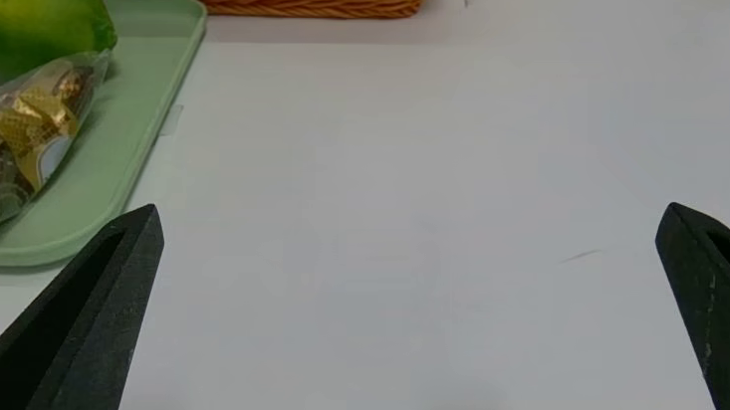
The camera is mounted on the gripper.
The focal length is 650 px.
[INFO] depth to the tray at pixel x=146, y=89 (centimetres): 37.9
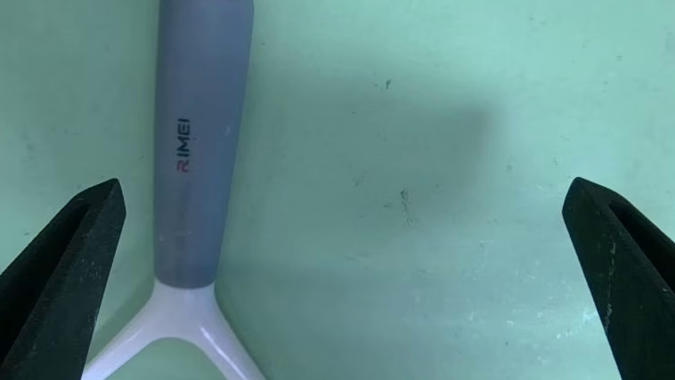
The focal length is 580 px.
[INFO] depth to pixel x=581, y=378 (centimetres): 17.8
